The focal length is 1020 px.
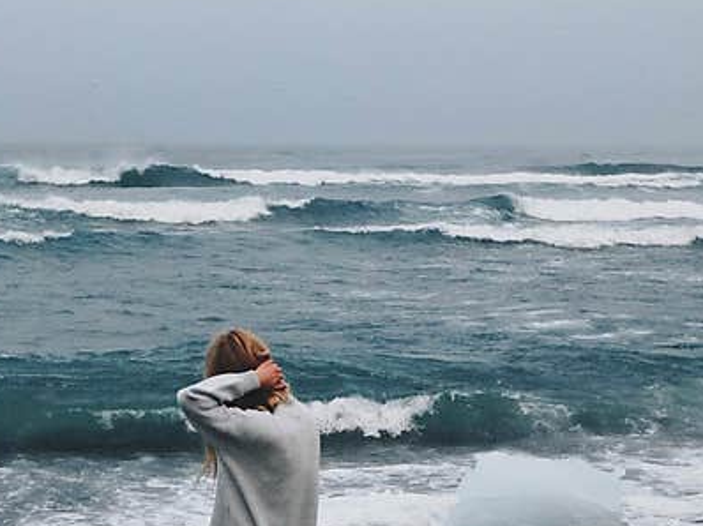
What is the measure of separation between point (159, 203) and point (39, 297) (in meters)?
15.1

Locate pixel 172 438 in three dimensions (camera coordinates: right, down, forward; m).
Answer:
(-1.60, 1.56, 9.00)

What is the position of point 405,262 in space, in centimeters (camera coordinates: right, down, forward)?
(109, -3, 2161)

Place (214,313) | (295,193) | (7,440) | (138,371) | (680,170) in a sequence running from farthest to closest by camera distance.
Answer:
(680,170), (295,193), (214,313), (138,371), (7,440)

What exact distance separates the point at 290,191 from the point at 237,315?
21.9 metres

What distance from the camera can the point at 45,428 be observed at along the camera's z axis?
9.09 m

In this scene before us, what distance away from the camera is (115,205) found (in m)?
30.4

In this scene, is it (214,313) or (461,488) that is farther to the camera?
(214,313)

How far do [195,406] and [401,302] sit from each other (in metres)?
13.8

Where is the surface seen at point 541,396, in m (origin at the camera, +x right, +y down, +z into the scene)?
(1.93, 1.37, 10.85)

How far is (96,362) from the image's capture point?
11718mm

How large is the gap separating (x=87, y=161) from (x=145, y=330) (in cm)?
3166

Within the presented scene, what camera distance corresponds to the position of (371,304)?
1637 centimetres

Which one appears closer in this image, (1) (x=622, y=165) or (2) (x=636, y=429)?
(2) (x=636, y=429)

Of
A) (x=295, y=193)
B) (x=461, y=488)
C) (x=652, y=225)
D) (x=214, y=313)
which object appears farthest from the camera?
(x=295, y=193)

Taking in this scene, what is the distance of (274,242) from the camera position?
80.0 feet

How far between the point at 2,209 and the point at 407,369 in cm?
2036

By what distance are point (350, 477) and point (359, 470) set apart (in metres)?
0.25

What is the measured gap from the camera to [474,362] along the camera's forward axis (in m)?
12.3

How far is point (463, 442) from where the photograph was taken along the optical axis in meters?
9.43

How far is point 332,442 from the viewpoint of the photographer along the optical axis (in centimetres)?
943

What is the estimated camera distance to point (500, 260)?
73.5 ft
